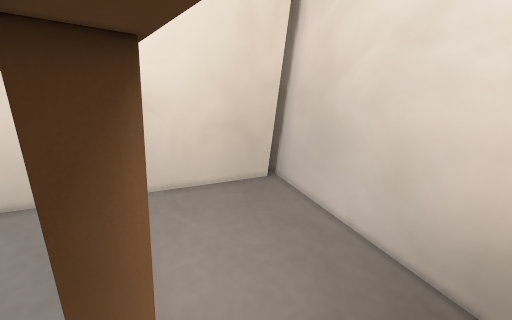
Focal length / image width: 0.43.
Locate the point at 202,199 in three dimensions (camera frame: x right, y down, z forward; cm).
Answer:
(-27.9, 20.6, 120.2)

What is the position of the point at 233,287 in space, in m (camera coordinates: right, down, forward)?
(-0.071, 0.404, 0.731)

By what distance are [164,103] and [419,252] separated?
122.4 centimetres

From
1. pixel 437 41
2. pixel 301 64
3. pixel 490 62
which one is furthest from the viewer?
pixel 301 64

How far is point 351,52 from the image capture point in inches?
40.27

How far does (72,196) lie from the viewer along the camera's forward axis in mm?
237

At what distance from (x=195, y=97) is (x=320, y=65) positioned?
657 millimetres

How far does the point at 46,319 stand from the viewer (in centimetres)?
58.5

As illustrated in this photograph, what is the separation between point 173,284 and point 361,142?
35.80 inches

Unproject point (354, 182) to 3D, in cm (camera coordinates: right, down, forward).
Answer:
(45.5, 10.4, 106.5)

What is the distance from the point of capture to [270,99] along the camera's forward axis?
1369 millimetres

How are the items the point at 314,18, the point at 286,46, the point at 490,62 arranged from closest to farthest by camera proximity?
the point at 490,62, the point at 314,18, the point at 286,46

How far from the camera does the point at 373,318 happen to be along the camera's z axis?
26.91 inches

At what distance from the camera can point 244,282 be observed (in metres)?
0.753

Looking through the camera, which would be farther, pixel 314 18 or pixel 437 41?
pixel 314 18

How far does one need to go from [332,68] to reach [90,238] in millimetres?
1155

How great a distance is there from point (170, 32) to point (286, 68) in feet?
2.295

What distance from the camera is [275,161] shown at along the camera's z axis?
161.0 cm

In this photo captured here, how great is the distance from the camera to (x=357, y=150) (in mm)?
1038

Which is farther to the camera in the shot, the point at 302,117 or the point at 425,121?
the point at 302,117

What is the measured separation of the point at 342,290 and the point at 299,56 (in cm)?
116.1

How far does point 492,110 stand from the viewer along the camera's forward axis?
2.135ft

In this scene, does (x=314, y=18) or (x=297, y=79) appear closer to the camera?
(x=314, y=18)
